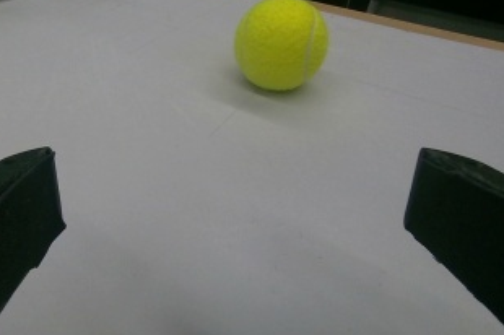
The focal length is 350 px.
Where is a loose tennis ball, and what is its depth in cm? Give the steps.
Pixel: (282, 43)
Opposite edges: (234, 43), (329, 43)
Span in the image = 329 - 234 = 95 px
Actual span ≈ 6.3 cm
Depth = focal length × actual span / span in the image = 350 × 6.3 / 95 = 23.2 cm
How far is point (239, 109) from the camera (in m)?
0.248
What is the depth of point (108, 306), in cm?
13.8
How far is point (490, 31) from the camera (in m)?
1.190
